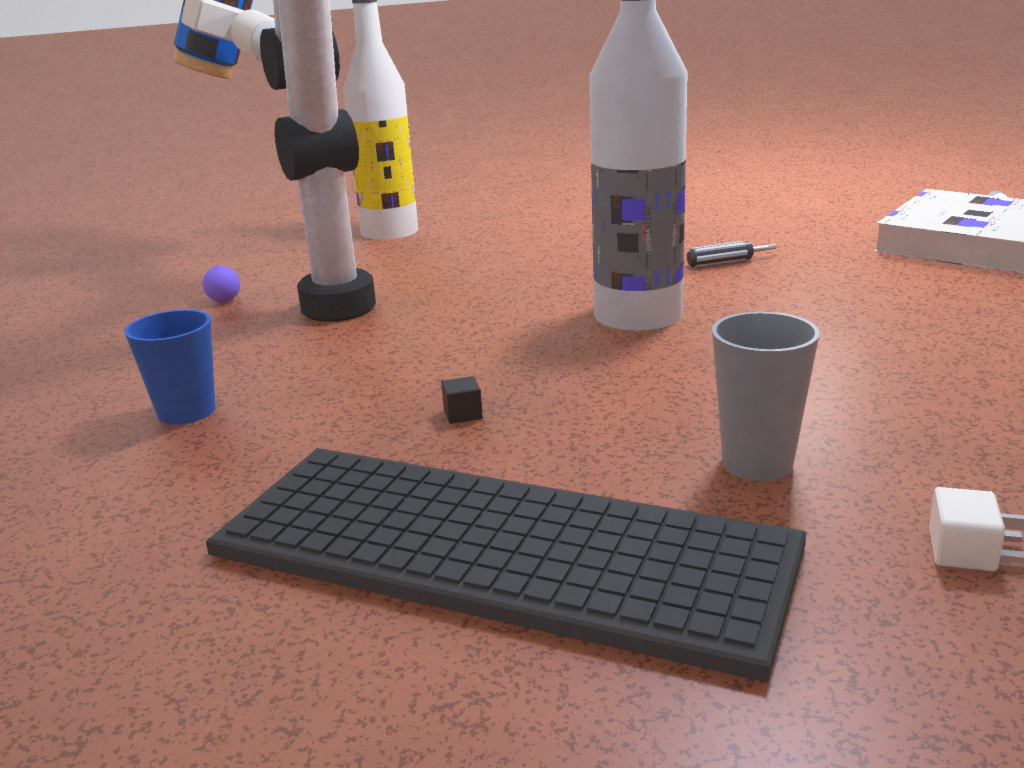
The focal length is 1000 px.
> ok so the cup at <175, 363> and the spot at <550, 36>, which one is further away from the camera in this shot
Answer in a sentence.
It would be the spot at <550, 36>.
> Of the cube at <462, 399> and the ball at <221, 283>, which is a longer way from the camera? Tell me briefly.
The ball, I'd say.
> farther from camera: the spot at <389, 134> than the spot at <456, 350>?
Yes.
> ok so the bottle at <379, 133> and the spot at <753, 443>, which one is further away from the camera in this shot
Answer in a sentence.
The bottle at <379, 133> lies farther out.
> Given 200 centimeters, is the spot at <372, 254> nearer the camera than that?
Yes.
